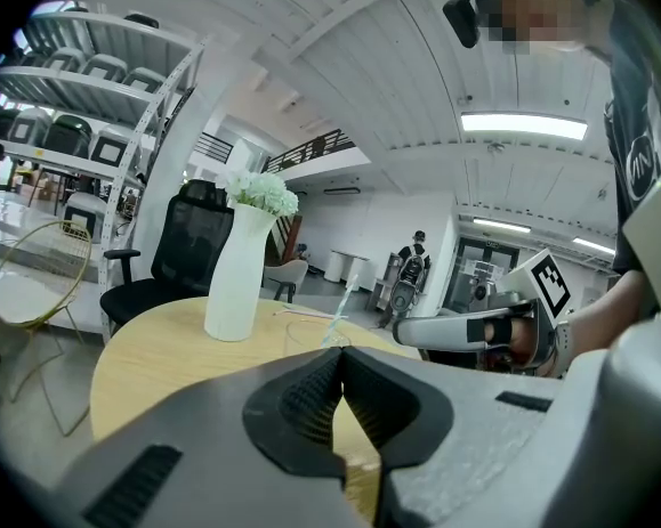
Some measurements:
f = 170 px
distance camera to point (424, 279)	10.1 ft
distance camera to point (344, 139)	11.9 ft
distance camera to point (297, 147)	16.2 ft
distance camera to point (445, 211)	9.6 ft
